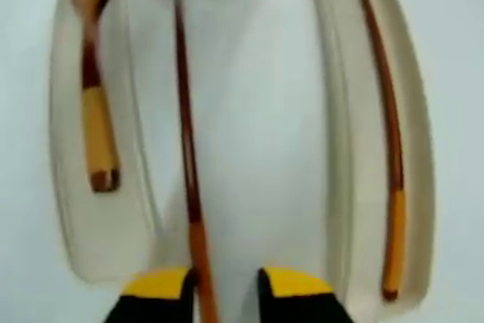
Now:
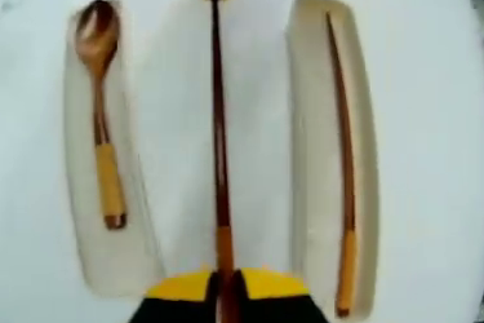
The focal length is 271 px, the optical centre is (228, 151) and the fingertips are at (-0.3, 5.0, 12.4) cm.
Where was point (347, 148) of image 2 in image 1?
[389, 98]
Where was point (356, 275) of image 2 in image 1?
[407, 249]
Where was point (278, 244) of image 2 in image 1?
[310, 223]
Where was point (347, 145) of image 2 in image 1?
[389, 94]
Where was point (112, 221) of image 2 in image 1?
[101, 181]
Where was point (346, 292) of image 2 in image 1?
[394, 271]
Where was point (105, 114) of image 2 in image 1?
[96, 57]
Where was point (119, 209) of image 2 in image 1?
[109, 165]
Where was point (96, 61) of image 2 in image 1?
[88, 1]
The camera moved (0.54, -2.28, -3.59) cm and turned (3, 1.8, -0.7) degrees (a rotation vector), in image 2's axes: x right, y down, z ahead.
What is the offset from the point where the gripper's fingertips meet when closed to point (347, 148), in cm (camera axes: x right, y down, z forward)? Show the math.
In image 1: (389, 98)
Lens distortion: too large to triangulate
Depth: about 16.9 cm
Right of the camera: about 8.0 cm
Down from the camera: about -0.2 cm
Offset = (right, down, depth) - fingertips = (8.0, -0.2, 16.9) - (-0.3, 5.0, 12.4) = (8.3, -5.2, 4.5) cm
Is that point where the fingertips would close? no
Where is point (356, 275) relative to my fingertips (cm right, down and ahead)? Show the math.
In image 1: (407, 249)
Lens distortion: too large to triangulate
Depth: about 14.7 cm
Right of the camera: about 8.3 cm
Down from the camera: about 8.0 cm
Offset = (right, down, depth) - fingertips = (8.3, 8.0, 14.7) - (-0.3, 5.0, 12.4) = (8.6, 3.0, 2.3) cm
Is that point where the fingertips would close? no
